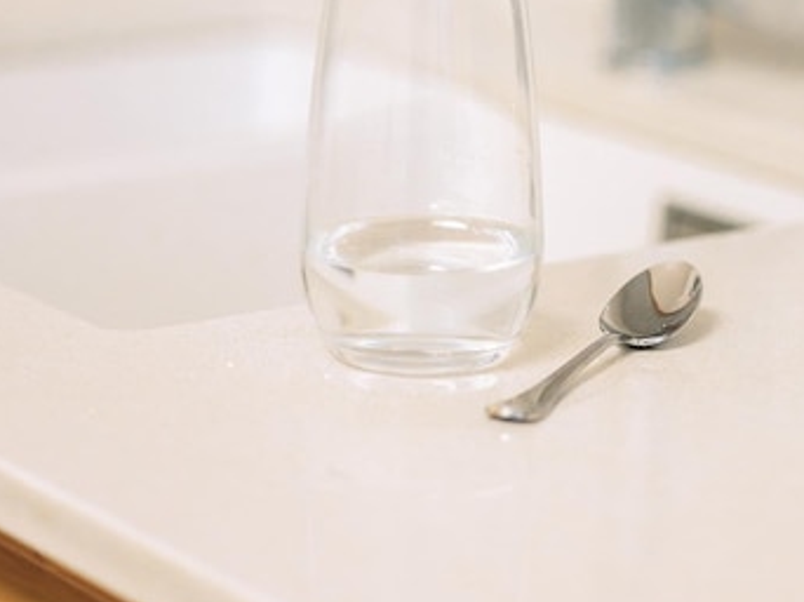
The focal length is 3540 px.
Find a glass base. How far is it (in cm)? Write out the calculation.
Position in the image: (417, 353)
Edge pixels: (330, 349), (504, 356)
Size in the image = √((504 - 330)² + (356 - 349)²) = 174 px
Real size ≈ 5.1 cm
Depth = focal length · real size / size in the image = 3540 · 5.1 / 174 = 103.8 cm
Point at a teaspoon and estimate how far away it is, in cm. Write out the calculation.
Position in the image: (619, 328)
Edge pixels: (501, 419), (697, 271)
Size in the image = √((697 - 501)² + (419 - 271)²) = 246 px
Real size ≈ 7.6 cm
Depth = focal length · real size / size in the image = 3540 · 7.6 / 246 = 109.4 cm
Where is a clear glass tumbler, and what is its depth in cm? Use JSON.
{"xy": [421, 161], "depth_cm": 104.7}
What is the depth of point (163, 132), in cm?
176.1
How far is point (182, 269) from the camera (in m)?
1.555
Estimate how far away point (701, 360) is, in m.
1.071
